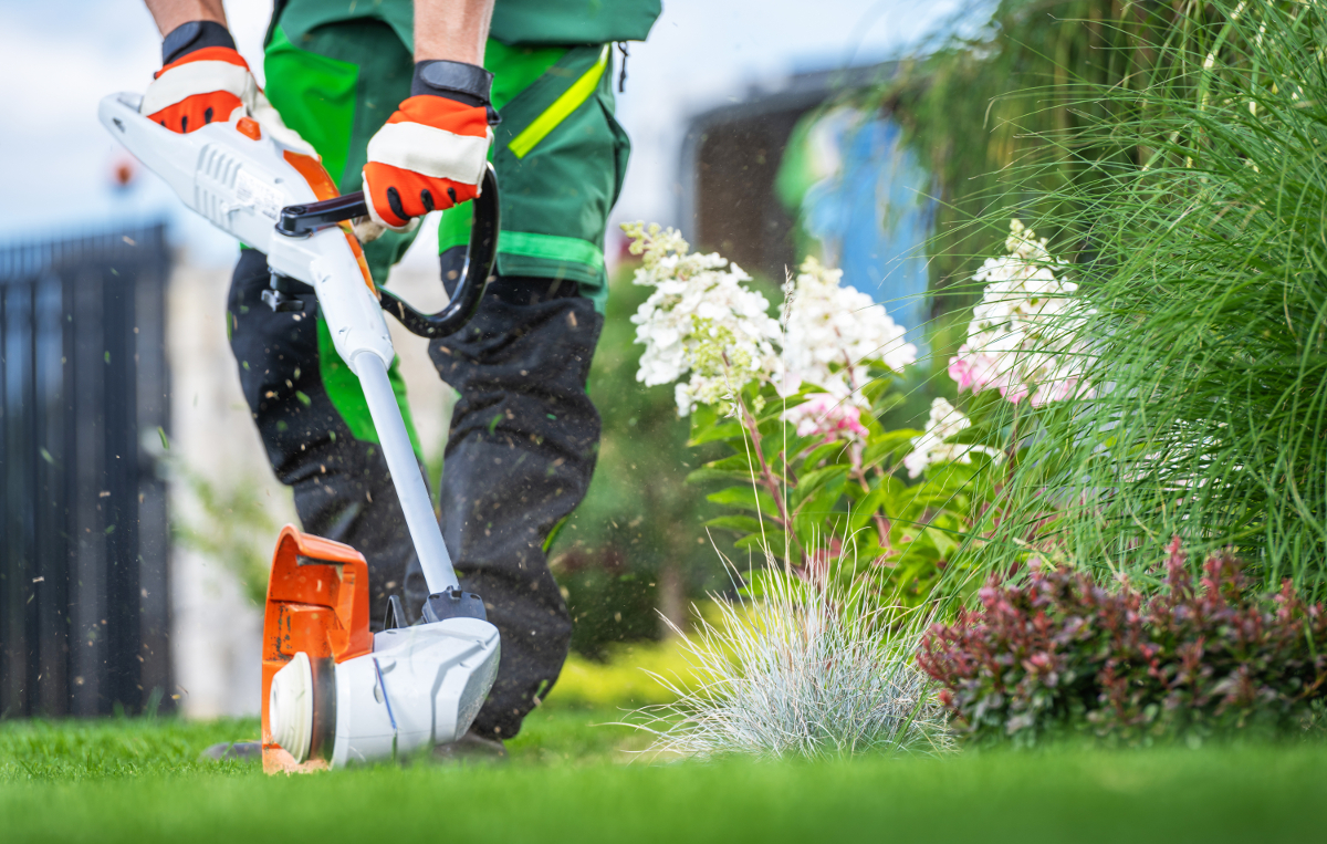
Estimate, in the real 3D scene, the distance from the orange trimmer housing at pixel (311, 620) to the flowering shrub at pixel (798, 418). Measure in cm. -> Between the orange trimmer housing at pixel (311, 620) and the flowering shrub at pixel (798, 418), the distance is 67.9 centimeters.
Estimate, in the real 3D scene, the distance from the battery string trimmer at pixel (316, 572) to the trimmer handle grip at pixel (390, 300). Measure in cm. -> Between the battery string trimmer at pixel (316, 572) and the trimmer handle grip at pixel (390, 300), the distance is 36.5 centimeters.
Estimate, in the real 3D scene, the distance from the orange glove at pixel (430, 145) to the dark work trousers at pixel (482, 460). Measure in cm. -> Between the orange glove at pixel (430, 145) and the dark work trousers at pixel (482, 460), the distance is 38.4 centimeters.
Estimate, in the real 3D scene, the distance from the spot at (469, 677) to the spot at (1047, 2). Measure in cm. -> Between the spot at (469, 677) and the spot at (1047, 2), the distance is 159.6 centimeters.
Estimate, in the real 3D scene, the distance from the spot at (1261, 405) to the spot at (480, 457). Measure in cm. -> Between the spot at (1261, 405) and the spot at (480, 457), the distance is 82.9 centimeters.
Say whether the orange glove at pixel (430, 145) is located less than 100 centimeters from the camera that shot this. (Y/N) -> N
